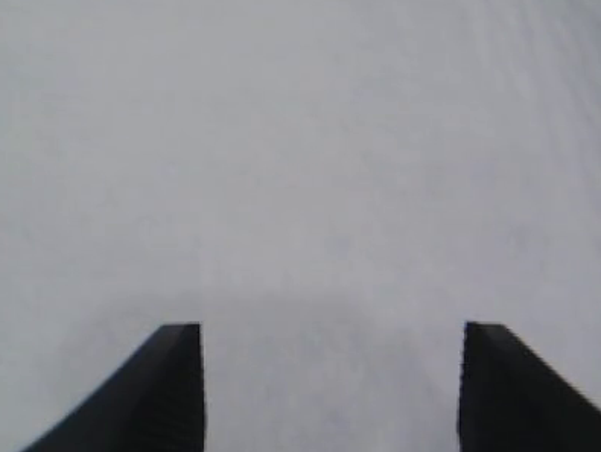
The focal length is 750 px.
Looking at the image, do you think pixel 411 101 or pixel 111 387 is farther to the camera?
pixel 411 101

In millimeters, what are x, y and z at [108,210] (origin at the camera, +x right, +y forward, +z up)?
(-54, 216, 4)

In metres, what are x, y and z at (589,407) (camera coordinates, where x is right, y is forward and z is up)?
(0.034, 0.090, -0.021)

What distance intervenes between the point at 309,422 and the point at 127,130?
10.5 cm

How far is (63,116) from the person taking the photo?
0.232 m

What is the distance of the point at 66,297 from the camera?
0.659 ft

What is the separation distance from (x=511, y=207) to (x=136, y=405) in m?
0.168

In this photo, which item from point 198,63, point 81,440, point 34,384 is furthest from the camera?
point 198,63

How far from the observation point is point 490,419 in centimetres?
10.3

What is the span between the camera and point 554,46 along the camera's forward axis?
276mm

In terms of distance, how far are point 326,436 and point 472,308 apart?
5.6cm

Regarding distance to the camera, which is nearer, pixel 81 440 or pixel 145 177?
pixel 81 440

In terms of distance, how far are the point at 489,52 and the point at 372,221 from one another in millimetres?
90

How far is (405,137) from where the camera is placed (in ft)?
0.800

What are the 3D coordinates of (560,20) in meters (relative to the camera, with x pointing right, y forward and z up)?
(0.100, 0.284, 0.079)

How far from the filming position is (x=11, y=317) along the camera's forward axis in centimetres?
19.7

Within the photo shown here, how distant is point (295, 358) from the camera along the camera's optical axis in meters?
0.199

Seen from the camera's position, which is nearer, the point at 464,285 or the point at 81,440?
the point at 81,440

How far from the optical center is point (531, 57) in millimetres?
271

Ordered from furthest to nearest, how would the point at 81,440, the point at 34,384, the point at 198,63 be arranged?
the point at 198,63, the point at 34,384, the point at 81,440

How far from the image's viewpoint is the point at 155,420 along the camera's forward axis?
0.092 metres

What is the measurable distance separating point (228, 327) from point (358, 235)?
0.048 metres

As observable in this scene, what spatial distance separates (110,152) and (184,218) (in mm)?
32
